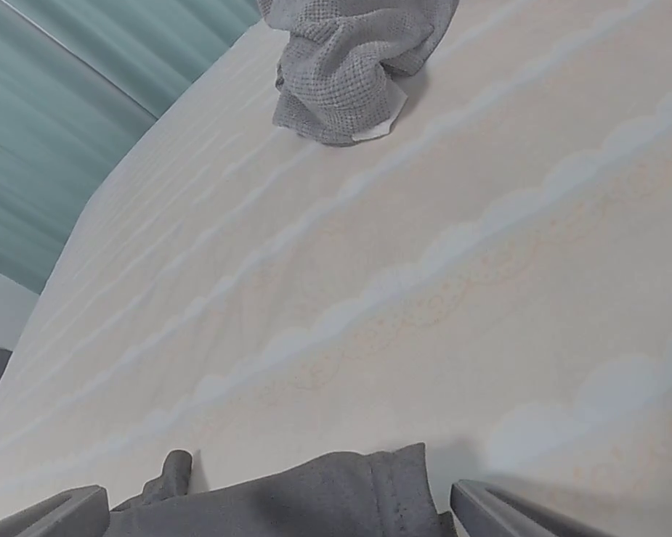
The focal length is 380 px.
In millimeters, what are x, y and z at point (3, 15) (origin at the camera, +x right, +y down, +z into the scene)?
(-1232, -1050, 971)

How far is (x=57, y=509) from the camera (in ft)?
0.19

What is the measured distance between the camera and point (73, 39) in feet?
3.70

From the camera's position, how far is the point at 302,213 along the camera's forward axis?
229 mm

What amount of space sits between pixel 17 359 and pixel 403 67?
0.94 m

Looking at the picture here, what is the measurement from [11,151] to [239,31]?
4.155 feet

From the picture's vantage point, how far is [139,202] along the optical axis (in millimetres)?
564

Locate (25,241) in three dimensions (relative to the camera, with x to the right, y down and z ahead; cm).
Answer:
(-185.6, -20.9, 181.5)

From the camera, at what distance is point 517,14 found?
214 mm

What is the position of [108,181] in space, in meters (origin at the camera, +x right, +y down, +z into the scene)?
(-0.761, -0.313, 1.130)

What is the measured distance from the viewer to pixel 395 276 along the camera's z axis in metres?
0.16

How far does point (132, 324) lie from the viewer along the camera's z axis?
30.5cm

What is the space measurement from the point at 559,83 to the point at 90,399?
40.6 cm

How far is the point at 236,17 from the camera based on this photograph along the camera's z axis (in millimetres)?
1208

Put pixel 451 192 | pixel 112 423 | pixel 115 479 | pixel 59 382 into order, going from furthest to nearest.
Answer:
1. pixel 59 382
2. pixel 112 423
3. pixel 115 479
4. pixel 451 192

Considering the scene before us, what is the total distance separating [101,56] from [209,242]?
57.74 inches

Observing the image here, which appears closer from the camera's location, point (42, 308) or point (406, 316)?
point (406, 316)

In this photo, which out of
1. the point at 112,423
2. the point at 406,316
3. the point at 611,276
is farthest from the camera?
the point at 112,423

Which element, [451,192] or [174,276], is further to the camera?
[174,276]

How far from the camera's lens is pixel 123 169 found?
1.04 metres

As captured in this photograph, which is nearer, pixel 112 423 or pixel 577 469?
pixel 577 469

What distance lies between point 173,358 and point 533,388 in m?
0.21

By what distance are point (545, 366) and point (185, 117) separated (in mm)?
823
